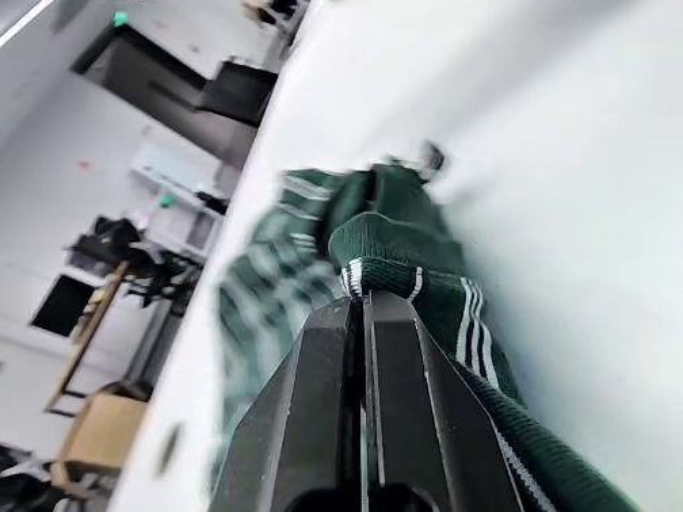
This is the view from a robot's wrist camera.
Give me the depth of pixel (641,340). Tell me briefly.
Pixel (641,340) lies at roughly 12 centimetres from the camera.
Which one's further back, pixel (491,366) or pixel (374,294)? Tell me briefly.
Of the two, pixel (491,366) and pixel (374,294), the farther is pixel (491,366).
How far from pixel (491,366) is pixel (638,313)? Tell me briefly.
The 3D distance between pixel (638,313) and pixel (491,366) comes to 5 centimetres.
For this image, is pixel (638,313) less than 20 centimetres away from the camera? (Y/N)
Y
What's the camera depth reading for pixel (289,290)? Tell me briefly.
The camera sees pixel (289,290) at a depth of 24 centimetres.
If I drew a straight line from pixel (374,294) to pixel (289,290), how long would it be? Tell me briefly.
Pixel (289,290) lies at a distance from pixel (374,294) of about 16 centimetres.
